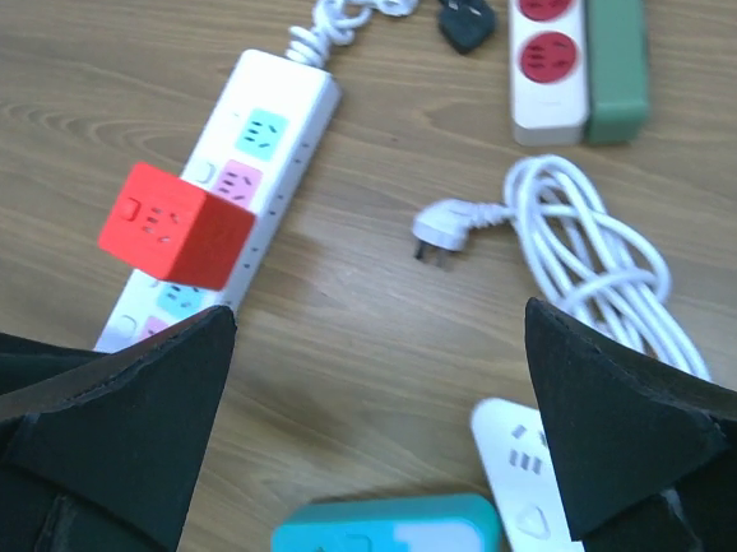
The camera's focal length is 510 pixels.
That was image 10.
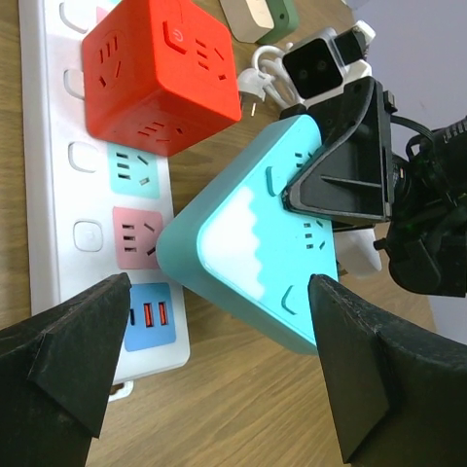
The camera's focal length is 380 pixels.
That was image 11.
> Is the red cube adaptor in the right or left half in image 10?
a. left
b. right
a
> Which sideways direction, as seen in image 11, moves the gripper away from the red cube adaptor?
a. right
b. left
a
